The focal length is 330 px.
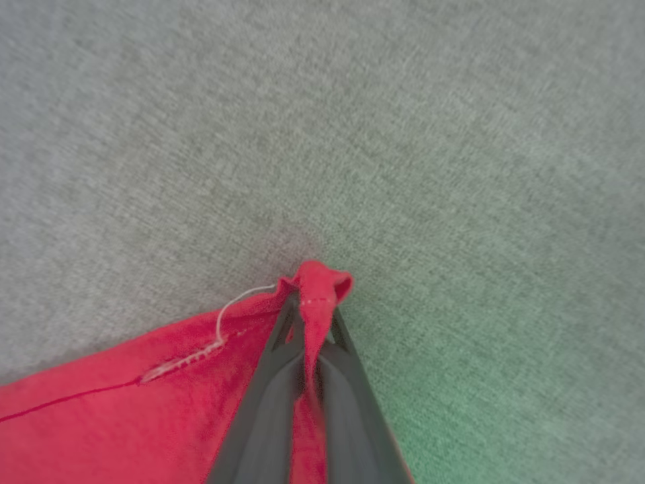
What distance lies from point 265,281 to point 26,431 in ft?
0.294

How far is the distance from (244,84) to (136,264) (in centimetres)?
6.9

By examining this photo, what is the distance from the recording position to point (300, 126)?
0.106m

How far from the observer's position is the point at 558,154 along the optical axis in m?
0.110

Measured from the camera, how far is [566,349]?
11.4 cm

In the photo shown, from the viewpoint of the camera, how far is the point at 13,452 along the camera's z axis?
95 mm

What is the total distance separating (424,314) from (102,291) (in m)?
0.108

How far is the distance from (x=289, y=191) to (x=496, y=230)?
6.9cm

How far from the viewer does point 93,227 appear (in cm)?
10.4

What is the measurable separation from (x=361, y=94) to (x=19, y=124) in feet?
0.369

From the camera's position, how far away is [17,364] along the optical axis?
0.106 metres

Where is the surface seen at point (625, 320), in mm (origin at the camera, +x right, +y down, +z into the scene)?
(103, 27, 114)

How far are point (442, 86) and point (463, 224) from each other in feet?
0.148

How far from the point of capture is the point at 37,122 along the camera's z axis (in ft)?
0.328

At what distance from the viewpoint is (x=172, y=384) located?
100 mm

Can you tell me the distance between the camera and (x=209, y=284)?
0.108 meters

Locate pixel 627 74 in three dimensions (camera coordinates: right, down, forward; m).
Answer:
(0.101, -0.055, 0.109)

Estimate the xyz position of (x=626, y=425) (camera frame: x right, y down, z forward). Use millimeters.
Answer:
(108, 65, 117)
